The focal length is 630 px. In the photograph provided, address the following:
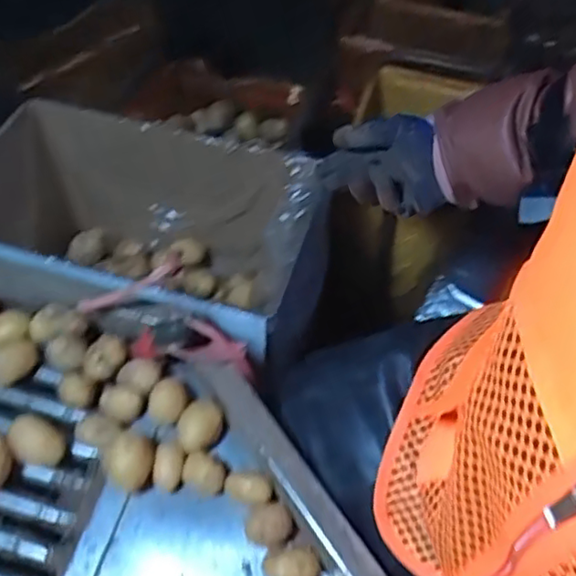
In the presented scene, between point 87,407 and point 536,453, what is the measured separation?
43.8 cm

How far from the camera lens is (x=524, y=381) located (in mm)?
269

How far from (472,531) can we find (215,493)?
270mm

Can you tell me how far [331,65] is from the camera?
1.157 m

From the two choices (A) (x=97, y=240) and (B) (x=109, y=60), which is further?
(B) (x=109, y=60)

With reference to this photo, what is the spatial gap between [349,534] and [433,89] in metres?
0.784

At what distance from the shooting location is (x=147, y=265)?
92.3cm

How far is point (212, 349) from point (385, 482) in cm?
19.0

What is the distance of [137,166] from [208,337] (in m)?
0.394

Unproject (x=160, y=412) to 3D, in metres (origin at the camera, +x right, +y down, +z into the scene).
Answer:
(-0.116, 0.113, 0.563)

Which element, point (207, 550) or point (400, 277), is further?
point (400, 277)

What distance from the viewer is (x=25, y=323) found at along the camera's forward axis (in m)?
0.609

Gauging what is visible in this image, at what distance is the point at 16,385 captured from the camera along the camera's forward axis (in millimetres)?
594

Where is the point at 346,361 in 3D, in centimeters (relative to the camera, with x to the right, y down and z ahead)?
(5.0, 6.2, 53.2)

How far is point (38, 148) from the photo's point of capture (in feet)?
2.541

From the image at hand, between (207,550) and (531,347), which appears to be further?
(207,550)

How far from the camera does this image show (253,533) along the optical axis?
0.506 metres

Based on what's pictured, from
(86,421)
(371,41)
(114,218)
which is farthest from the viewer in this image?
(371,41)

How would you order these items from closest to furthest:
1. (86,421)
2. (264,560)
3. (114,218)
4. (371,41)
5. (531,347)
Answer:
(531,347) < (264,560) < (86,421) < (114,218) < (371,41)

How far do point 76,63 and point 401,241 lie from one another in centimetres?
61.4

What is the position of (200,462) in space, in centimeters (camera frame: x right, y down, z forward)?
(-7.7, 15.2, 53.9)

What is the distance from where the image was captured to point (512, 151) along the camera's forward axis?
52.2 centimetres

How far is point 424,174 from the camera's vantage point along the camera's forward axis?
0.593 meters
